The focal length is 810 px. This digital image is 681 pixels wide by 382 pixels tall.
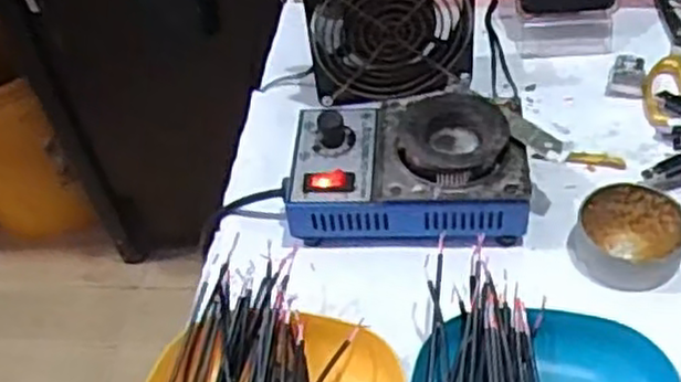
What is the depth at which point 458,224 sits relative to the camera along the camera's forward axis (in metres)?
0.49

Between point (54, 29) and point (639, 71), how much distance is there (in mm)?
618

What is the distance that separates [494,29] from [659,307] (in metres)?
0.28

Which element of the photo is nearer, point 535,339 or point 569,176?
point 535,339

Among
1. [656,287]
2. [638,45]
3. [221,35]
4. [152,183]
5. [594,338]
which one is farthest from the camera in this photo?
[152,183]

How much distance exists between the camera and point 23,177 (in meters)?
1.23

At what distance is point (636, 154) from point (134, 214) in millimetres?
755

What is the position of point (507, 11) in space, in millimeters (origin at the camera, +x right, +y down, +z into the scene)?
(138, -147, 664)

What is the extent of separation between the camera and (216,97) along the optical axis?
895 mm

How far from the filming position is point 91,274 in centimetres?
120.5

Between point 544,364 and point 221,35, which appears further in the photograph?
point 221,35

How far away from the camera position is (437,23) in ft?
1.97

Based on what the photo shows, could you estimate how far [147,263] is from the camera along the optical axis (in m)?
1.19

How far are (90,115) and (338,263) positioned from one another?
1.911 ft

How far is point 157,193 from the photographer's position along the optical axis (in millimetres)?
1060

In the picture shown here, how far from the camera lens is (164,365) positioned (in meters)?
0.44

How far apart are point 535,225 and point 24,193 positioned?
94.6 cm

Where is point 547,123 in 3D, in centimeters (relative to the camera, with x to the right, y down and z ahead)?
(15.1, -4.9, 58.7)

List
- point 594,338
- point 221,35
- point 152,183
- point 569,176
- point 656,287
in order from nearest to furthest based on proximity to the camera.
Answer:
point 594,338 < point 656,287 < point 569,176 < point 221,35 < point 152,183

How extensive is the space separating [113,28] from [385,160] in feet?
1.52

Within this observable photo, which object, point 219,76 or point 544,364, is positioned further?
point 219,76

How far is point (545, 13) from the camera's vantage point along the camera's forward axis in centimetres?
63.6

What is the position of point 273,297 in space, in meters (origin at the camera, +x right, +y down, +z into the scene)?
(-0.038, 0.060, 0.456)
